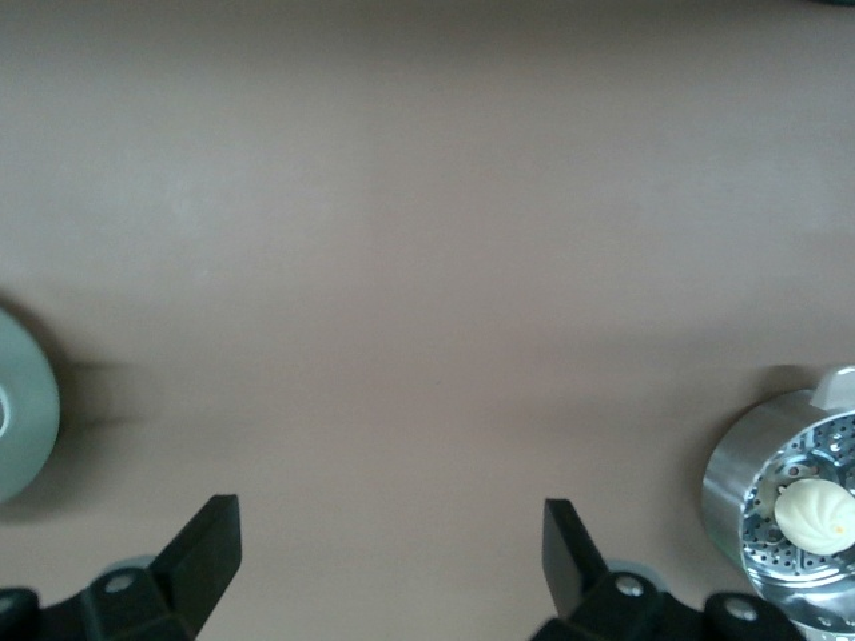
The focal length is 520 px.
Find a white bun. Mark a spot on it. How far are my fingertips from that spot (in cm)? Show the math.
Where the fingertips would meet: at (396, 510), depth ≈ 16.4 cm
White bun: at (815, 514), depth ≈ 54.7 cm
Forward = object depth - fingertip depth = 54.7 - 16.4 = 38.3 cm
Right of the fingertips ≈ 42.2 cm
Down from the fingertips ≈ 14.6 cm
Total distance = √(forward² + right² + down²) = √(38.3² + 42.2² + 14.6²) = 58.8 cm
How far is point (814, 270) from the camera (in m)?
0.548
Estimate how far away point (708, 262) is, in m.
0.548
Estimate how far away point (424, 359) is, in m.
0.564
